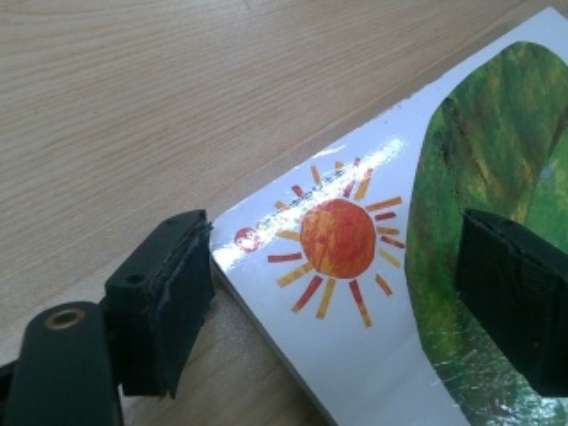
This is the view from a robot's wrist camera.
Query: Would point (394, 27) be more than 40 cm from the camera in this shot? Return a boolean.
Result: False
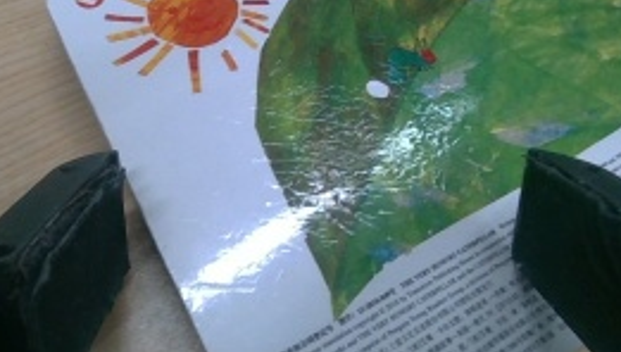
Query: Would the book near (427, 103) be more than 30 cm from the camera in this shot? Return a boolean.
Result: False
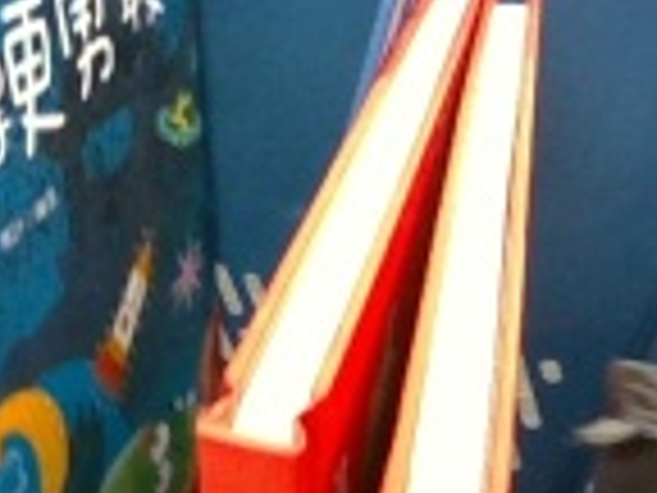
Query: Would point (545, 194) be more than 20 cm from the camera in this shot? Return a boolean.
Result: True
